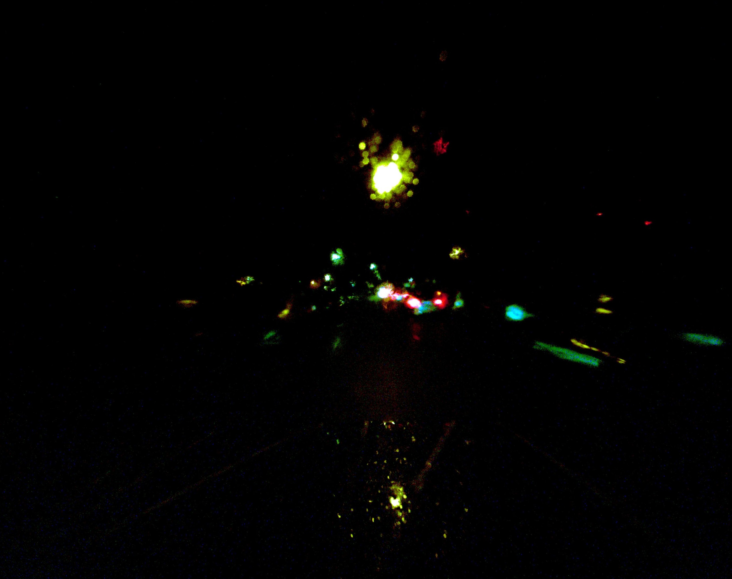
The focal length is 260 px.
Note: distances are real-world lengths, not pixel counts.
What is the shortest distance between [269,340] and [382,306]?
15.9m

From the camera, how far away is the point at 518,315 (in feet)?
31.9

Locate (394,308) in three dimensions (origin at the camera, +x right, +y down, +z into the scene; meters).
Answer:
(2.05, 1.23, 19.51)

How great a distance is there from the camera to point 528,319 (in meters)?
9.72

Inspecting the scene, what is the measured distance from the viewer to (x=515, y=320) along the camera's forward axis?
32.2ft

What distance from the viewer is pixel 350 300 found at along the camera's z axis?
30994mm

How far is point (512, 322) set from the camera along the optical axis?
1017 cm

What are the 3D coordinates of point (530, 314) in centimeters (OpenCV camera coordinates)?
(613, 83, 968)

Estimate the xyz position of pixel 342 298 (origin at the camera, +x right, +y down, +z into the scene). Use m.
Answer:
(-1.80, 0.48, 18.60)

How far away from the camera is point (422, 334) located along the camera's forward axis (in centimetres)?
871

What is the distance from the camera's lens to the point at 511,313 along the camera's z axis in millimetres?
9833

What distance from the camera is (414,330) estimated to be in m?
9.64

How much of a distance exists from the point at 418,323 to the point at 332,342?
14.6 feet

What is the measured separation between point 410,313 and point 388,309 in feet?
10.0

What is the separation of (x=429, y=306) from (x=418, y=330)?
140 inches

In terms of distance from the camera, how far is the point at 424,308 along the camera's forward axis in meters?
12.8
